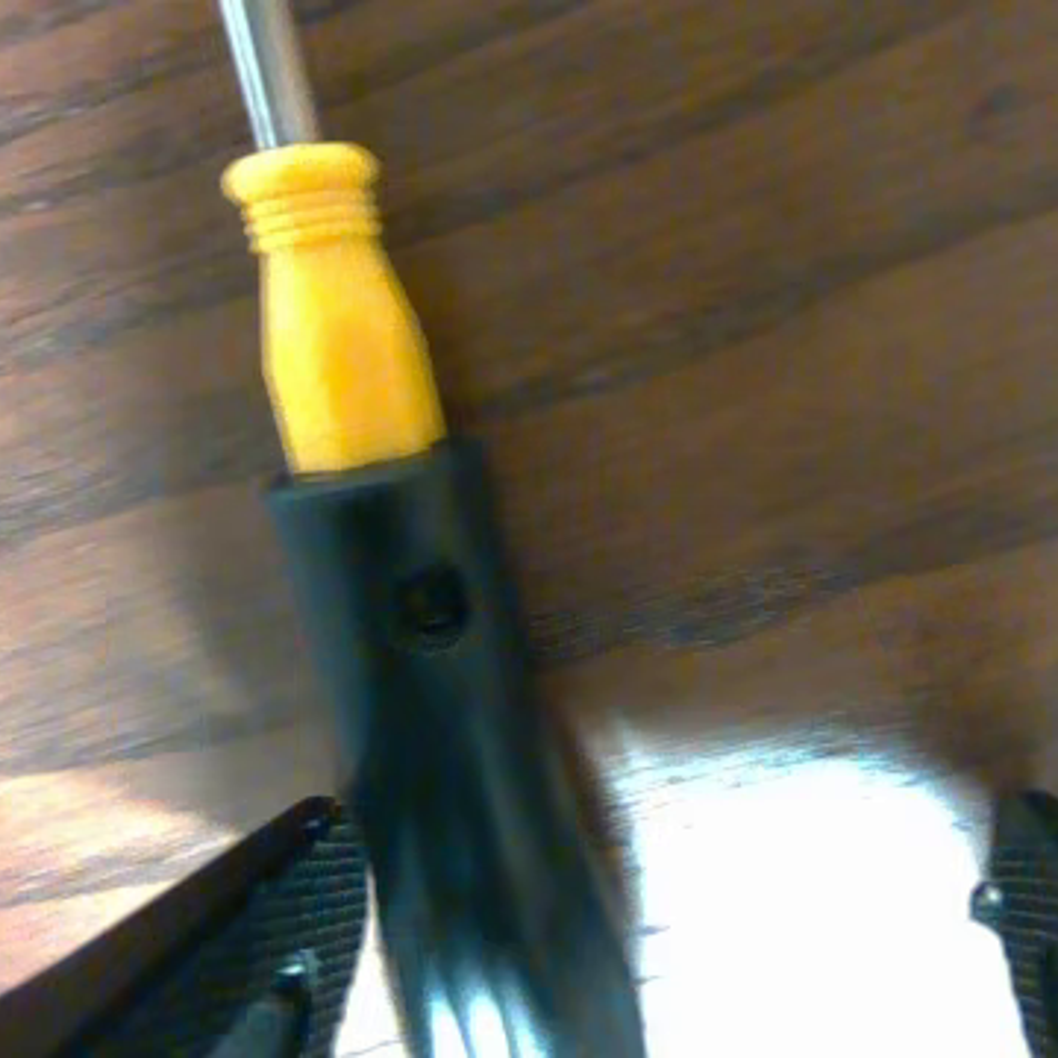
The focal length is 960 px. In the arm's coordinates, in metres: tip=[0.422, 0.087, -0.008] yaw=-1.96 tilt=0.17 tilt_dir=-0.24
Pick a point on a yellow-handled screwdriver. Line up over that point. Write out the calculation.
Yellow-handled screwdriver: at (504, 938)
Going straight down, the gripper lands at: (660, 852)
Offset right in the picture ≈ -0.012 m
Offset up in the picture ≈ 0.003 m
Picture right, in the arm's axes = (cos(yaw), sin(yaw)) = (cos(-1.96), sin(-1.96)) = (-0.379, -0.925)
Picture up, in the arm's axes = (-sin(yaw), cos(yaw)) = (0.925, -0.379)
Move = offset right × picture right + offset up × picture up = -0.012 × (-0.379, -0.925) + 0.003 × (0.925, -0.379) = (0.007, 0.010) m
Goal = tip + move = (0.422, 0.087) + (0.007, 0.010) = (0.429, 0.097) m
Length of the move = √(0.007² + 0.010²) = 0.012 m
Already lined up (within 0.02 m)? 0.012 < 0.02, so yes
